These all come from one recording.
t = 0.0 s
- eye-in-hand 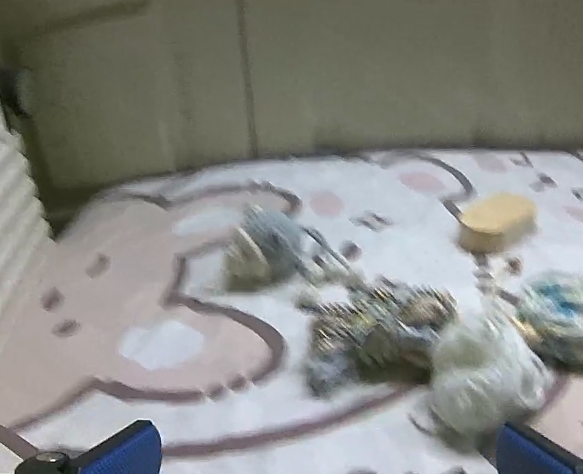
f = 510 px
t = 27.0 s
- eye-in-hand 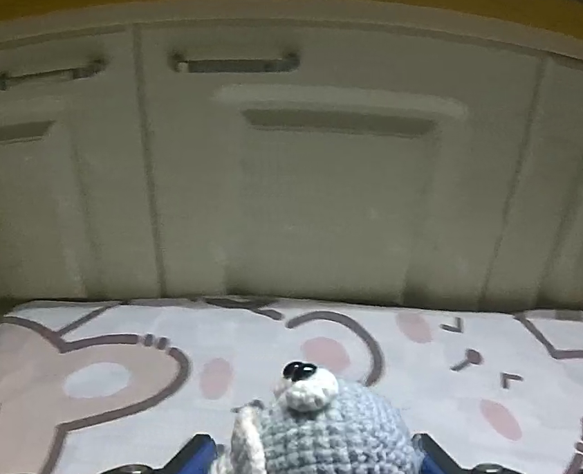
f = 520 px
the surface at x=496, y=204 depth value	47.8 centimeters.
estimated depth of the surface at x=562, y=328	51.1 centimeters.
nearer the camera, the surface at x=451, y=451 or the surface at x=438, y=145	The surface at x=451, y=451.
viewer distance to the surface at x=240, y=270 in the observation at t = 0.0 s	37.8 centimeters.
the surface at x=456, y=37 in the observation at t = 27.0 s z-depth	39.1 centimeters.
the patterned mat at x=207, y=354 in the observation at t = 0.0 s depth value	32.5 centimeters.
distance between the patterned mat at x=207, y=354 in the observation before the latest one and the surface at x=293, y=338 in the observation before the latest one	5.7 centimeters.
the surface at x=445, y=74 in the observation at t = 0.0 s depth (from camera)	53.3 centimeters.
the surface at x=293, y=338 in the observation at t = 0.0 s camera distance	33.1 centimeters.
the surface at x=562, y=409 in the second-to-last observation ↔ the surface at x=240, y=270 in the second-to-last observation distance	24.1 centimeters.
